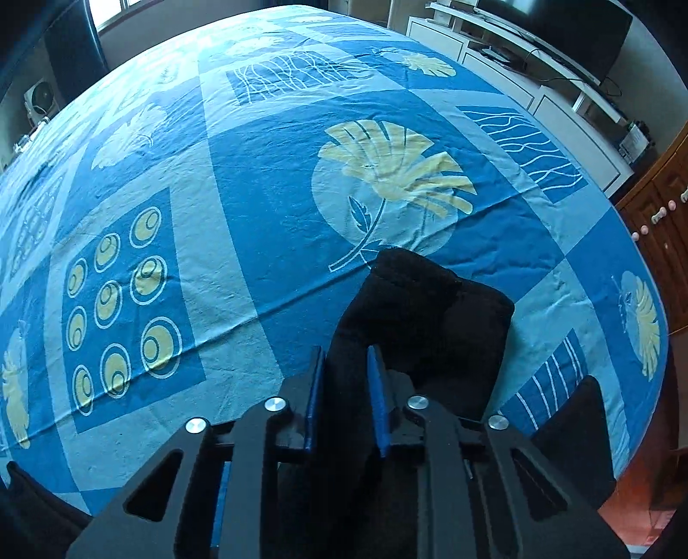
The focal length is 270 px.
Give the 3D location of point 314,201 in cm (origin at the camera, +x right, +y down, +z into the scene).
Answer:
(-2.0, -5.3, 15.1)

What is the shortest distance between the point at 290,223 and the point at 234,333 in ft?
0.224

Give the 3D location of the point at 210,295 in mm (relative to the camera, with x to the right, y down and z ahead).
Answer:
(-72, 3, 125)

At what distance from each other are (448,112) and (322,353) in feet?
0.838

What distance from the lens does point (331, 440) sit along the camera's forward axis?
99 millimetres

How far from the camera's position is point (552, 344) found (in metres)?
0.127

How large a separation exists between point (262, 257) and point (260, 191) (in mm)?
49

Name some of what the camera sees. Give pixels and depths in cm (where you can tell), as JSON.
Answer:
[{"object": "black pants", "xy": [430, 318], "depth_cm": 12.1}, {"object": "wooden cabinet", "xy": [662, 224]}, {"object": "television", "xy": [563, 30]}, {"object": "sheet", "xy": [258, 207], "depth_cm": 14.8}]

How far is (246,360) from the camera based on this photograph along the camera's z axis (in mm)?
114

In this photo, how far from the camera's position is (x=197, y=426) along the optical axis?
6.1 centimetres

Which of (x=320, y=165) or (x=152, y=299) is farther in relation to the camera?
(x=320, y=165)

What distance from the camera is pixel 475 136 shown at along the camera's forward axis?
0.196 meters

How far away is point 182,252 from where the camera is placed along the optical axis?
0.438 ft

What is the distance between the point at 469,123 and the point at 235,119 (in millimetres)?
225

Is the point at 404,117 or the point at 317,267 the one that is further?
the point at 404,117

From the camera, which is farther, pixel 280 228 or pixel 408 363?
pixel 280 228

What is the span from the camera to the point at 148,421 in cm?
9.6

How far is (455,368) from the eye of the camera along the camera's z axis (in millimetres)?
114
